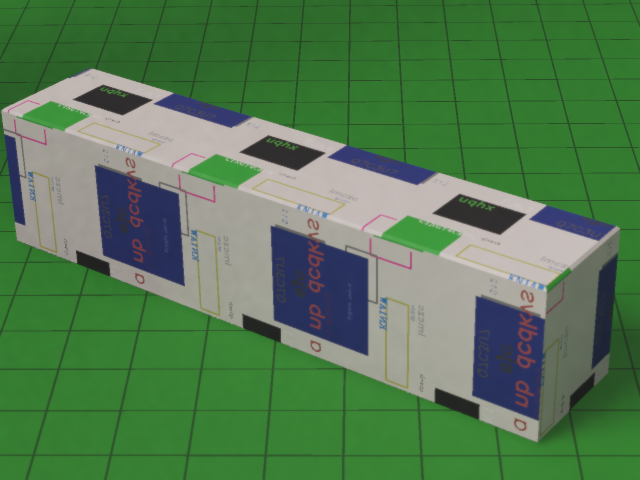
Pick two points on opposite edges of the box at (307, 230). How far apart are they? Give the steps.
Physical span ≈ 6.0 cm
Edges: (274, 340), (334, 141)
Span in the image = √((334 − 274)² + (340 − 141)²) = 208 px
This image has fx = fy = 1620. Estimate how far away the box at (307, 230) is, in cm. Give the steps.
Distance from the camera = focal length × physical span / span in the image = 1620 × 6.0 / 208 = 46.7 cm
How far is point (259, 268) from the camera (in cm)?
45.2
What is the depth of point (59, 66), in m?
0.64
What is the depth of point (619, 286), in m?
0.48
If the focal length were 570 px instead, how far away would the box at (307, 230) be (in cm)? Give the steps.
Distance from the camera = focal length × physical span / span in the image = 570 × 6.0 / 208 = 16.4 cm
